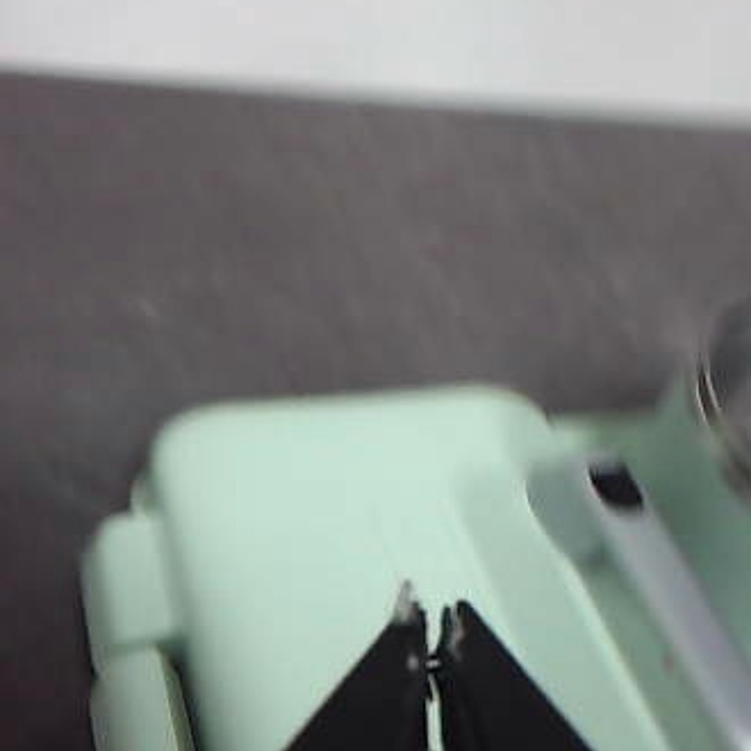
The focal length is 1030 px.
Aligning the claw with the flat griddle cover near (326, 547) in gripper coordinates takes 1.5 inches left and 4.0 inches down.
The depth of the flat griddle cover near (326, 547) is 13.9 inches.
